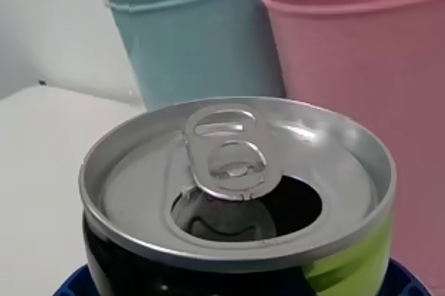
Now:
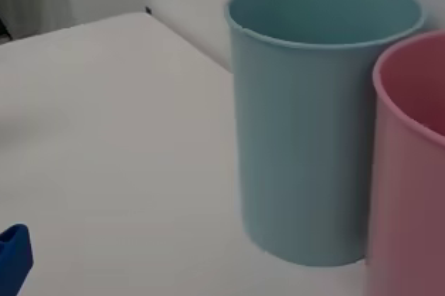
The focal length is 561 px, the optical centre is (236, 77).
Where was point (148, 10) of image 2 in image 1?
[41, 83]
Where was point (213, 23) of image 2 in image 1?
[108, 66]
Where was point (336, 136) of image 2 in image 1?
[247, 83]
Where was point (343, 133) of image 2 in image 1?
[253, 78]
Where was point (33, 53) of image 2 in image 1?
out of view
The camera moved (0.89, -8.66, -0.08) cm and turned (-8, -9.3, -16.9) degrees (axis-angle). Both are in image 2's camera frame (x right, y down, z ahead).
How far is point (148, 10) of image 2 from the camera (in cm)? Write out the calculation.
Match in image 1: (41, 83)
Lens distortion: small
Corrected for the turn = (41, 83) rotated by (8, 9.3, 16.9) degrees = (153, -36)
Shift in y = -36 − 10 = -46 px
Pixels from centre = -36 − 77 = -113 px
Depth = (focal length × move down − pixels from centre × move ahead) / shift = (561 × (-8.66) − (-113) × (-0.08)) / (-46) = (-4858.26 − 9.04) / (-46) = -4867.3 / (-46) = 105.8 cm
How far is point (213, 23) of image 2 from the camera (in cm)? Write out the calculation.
Match in image 1: (108, 66)
Lens distortion: small
Corrected for the turn = (108, 66) rotated by (8, 9.3, 16.9) degrees = (219, -34)
Shift in y = -34 − 23 = -57 px
Pixels from centre = -34 − 77 = -111 px
Depth = (focal length × move down − pixels from centre × move ahead) / shift = (561 × (-8.66) − (-111) × (-0.08)) / (-57) = (-4858.26 − 8.88) / (-57) = -4867.14 / (-57) = 85.4 cm
